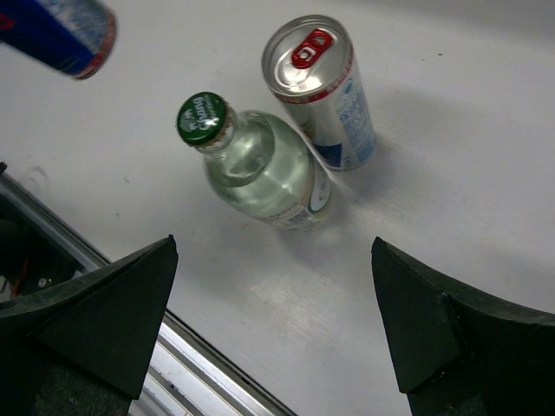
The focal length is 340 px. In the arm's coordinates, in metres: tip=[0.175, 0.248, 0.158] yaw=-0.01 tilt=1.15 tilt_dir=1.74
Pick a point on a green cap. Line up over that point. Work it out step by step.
Green cap: at (201, 117)
Where the gripper would land: (345, 268)
Offset right in the picture ≈ -0.030 m
Offset up in the picture ≈ 0.060 m
Picture right, in the arm's axes = (cos(yaw), sin(yaw)) = (cos(-0.01), sin(-0.01)) = (1.000, -0.010)
Picture up, in the arm's axes = (-sin(yaw), cos(yaw)) = (0.010, 1.000)
Move = offset right · picture right + offset up · picture up = -0.030 · (1.000, -0.010) + 0.060 · (0.010, 1.000) = (-0.029, 0.060) m
Goal = tip + move = (0.175, 0.248) + (-0.029, 0.060) = (0.146, 0.308) m
Length of the move = √((-0.029)² + 0.060²) = 0.067 m
Already lined up (within 0.02 m)? 0.067 ≥ 0.02, so no
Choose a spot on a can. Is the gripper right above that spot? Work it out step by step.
Can: at (310, 73)
Where the gripper would land: (345, 268)
Offset right in the picture ≈ 0.013 m, after correcting for the viewing angle (in raw pixels, the point is left of the landing spot)
Offset up in the picture ≈ 0.096 m
Picture right, in the arm's axes = (cos(yaw), sin(yaw)) = (cos(-0.01), sin(-0.01)) = (1.000, -0.010)
Picture up, in the arm's axes = (-sin(yaw), cos(yaw)) = (0.010, 1.000)
Move = offset right · picture right + offset up · picture up = 0.013 · (1.000, -0.010) + 0.096 · (0.010, 1.000) = (0.014, 0.096) m
Goal = tip + move = (0.175, 0.248) + (0.014, 0.096) = (0.189, 0.344) m
Length of the move = √(0.014² + 0.096²) = 0.097 m
Lined up (within 0.02 m)? 0.097 ≥ 0.02, so no
